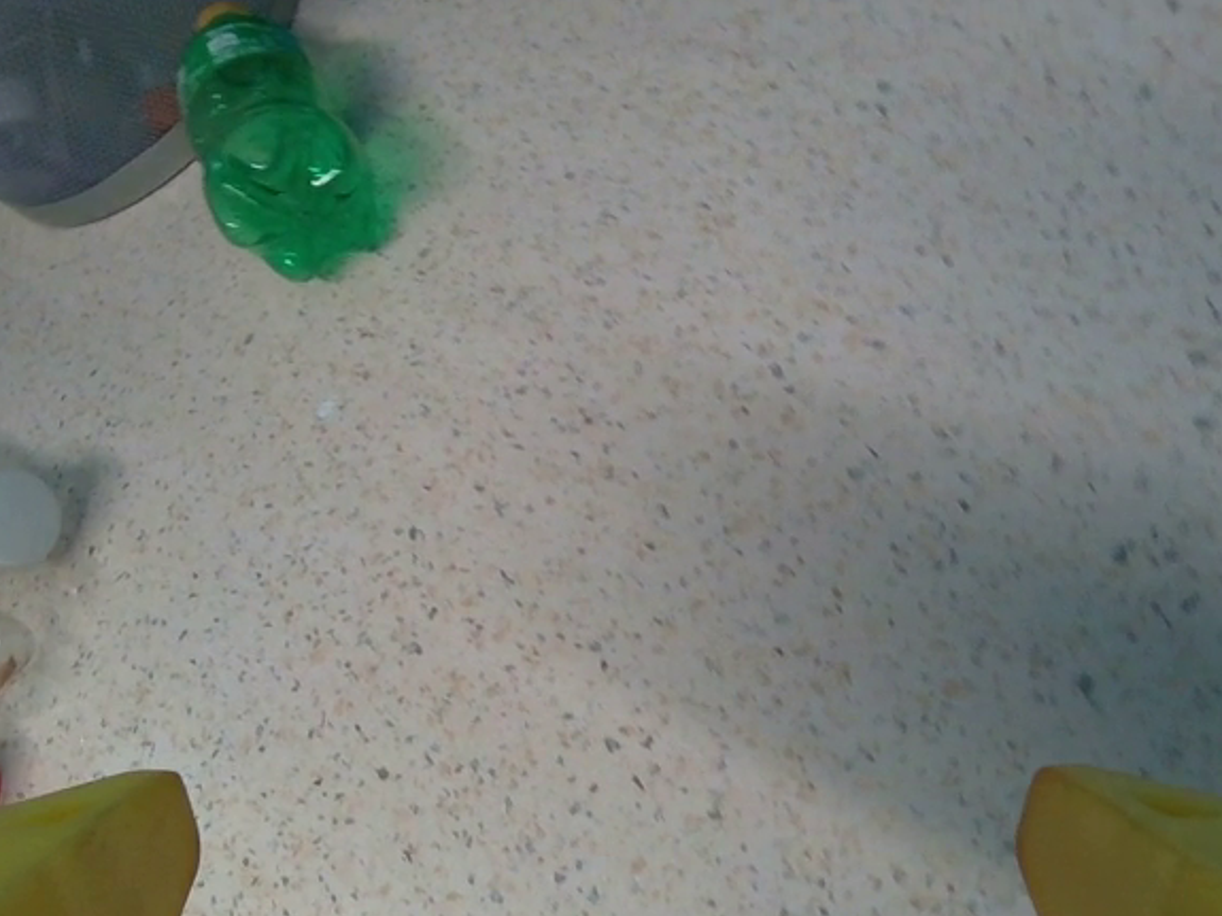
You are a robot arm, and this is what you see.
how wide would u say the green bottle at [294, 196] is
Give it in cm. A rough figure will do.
About 5cm.
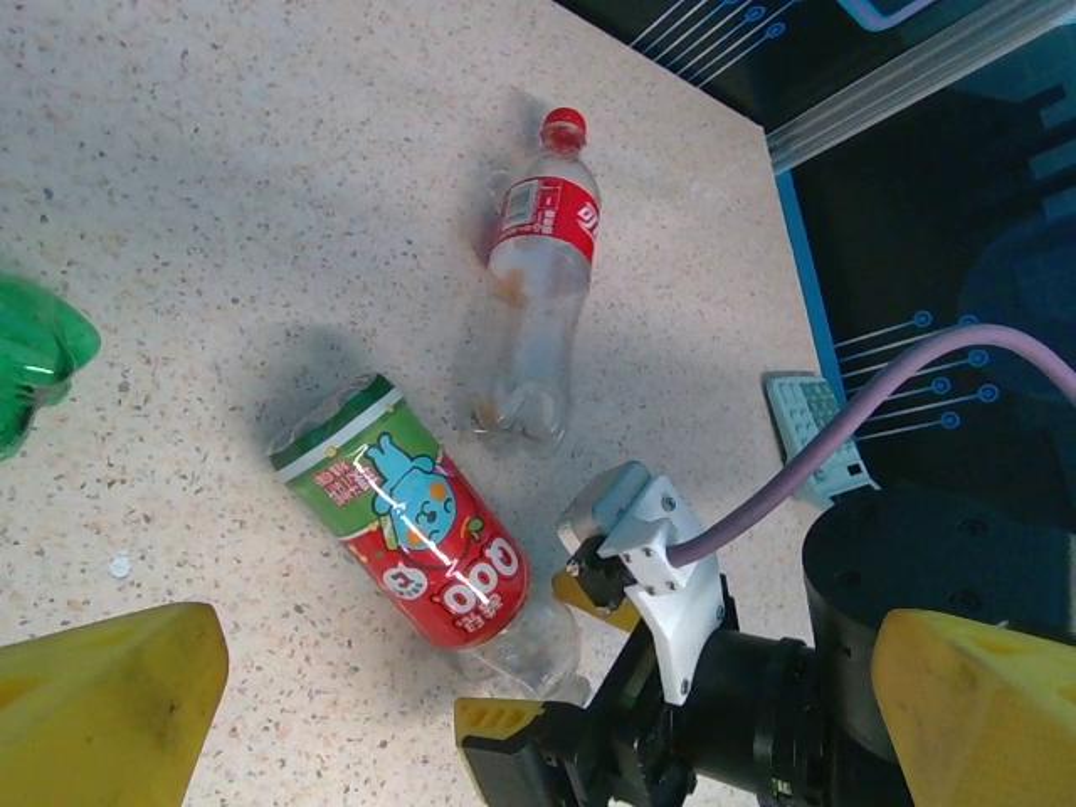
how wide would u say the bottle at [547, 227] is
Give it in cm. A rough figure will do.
About 6cm.
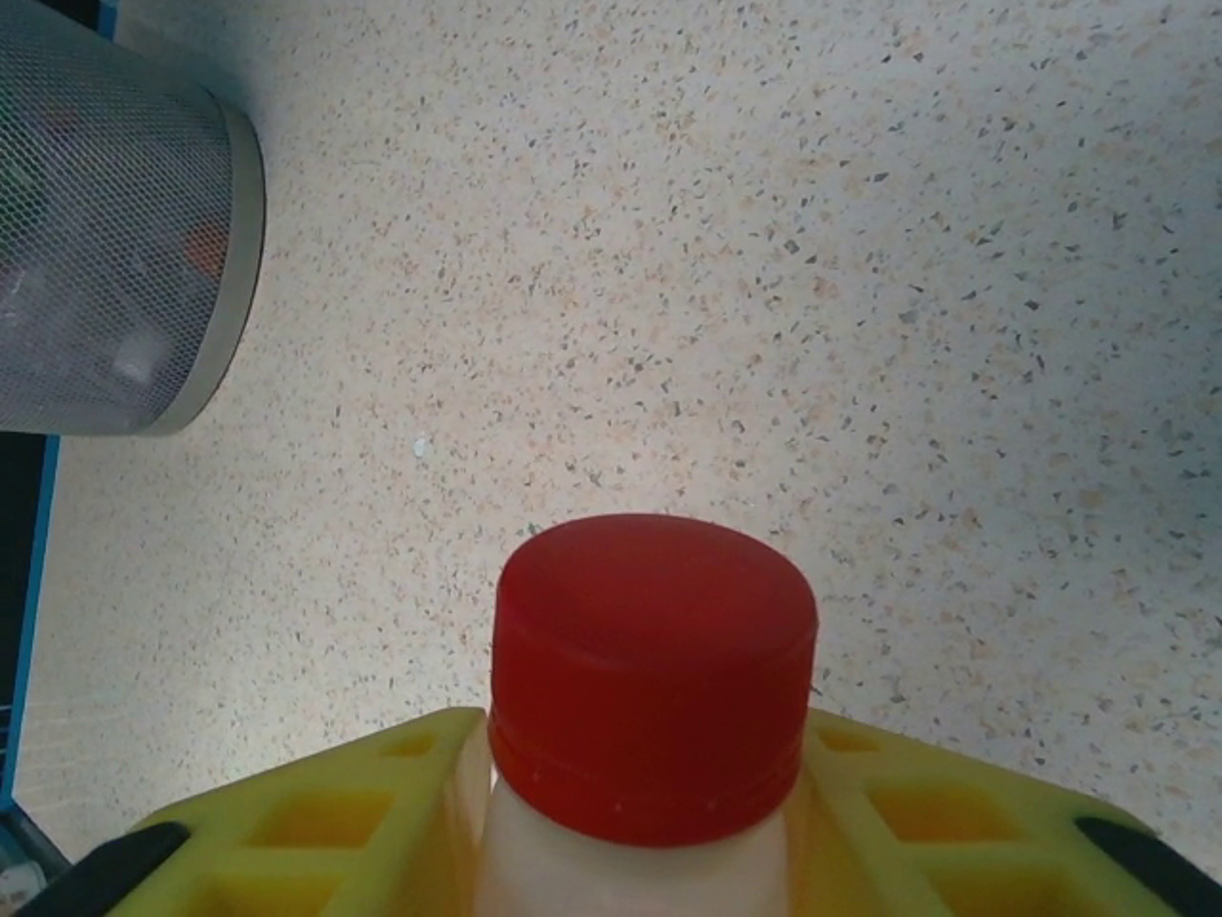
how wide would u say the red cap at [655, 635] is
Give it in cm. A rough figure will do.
About 3cm.
